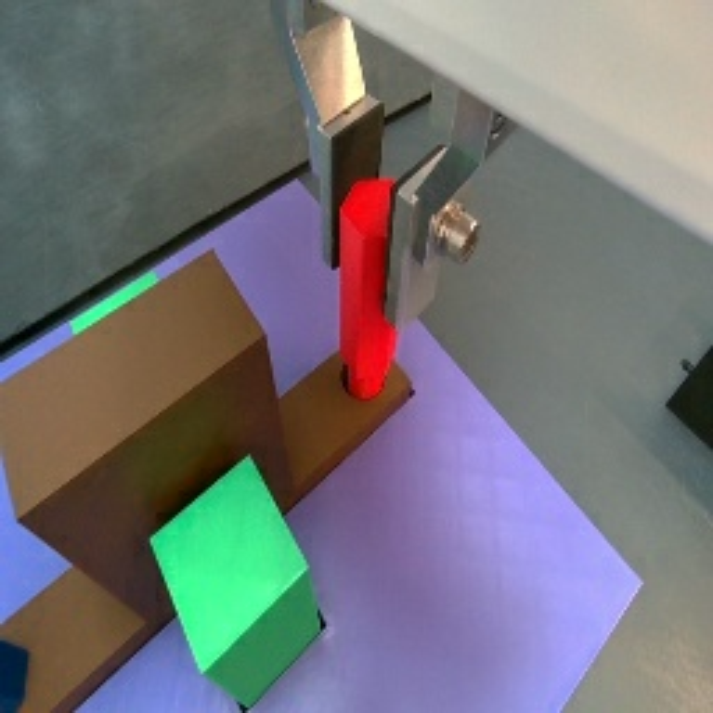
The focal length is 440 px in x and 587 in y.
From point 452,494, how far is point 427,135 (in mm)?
283

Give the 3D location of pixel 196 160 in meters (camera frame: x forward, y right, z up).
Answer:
(0.319, -0.111, 0.110)

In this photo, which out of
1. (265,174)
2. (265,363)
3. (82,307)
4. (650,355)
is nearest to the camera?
(265,363)

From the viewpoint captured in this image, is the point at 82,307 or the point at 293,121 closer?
the point at 82,307

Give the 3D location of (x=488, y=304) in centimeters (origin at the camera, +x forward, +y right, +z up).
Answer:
(29.2, 9.4, 2.8)

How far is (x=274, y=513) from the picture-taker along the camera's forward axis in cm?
11.6

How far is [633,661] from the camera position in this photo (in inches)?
7.64

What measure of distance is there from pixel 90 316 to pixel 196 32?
0.779ft

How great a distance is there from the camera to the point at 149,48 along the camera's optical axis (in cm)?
30.0

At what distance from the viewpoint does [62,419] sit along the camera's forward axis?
0.327 feet

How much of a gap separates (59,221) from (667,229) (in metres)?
0.431

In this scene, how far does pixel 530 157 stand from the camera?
36.6 centimetres

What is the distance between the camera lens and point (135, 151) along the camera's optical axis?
301 millimetres

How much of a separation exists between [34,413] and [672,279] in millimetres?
363

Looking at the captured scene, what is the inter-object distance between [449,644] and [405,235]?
4.16 inches

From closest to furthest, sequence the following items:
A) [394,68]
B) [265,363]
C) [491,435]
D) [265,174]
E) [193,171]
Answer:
[265,363] → [491,435] → [193,171] → [265,174] → [394,68]

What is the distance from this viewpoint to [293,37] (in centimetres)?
11.7

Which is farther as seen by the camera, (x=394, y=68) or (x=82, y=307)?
(x=394, y=68)

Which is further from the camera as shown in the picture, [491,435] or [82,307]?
[82,307]

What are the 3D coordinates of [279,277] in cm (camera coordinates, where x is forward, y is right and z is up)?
(23.0, -3.6, 3.3)

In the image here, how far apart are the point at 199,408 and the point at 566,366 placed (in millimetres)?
235

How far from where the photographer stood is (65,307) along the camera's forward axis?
11.60 inches

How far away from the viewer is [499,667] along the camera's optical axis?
0.480 ft
